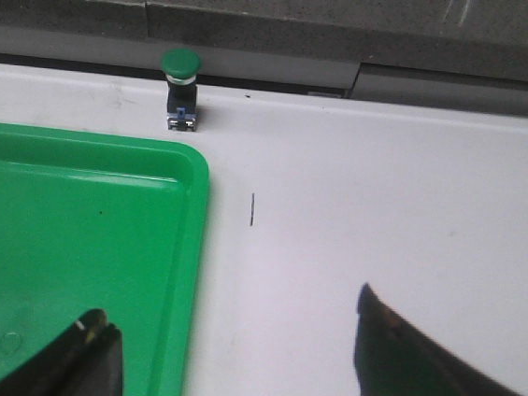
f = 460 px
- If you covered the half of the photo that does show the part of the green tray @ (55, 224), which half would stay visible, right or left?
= right
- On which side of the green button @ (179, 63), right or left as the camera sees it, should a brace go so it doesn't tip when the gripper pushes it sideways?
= left
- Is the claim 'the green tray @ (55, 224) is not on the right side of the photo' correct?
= yes
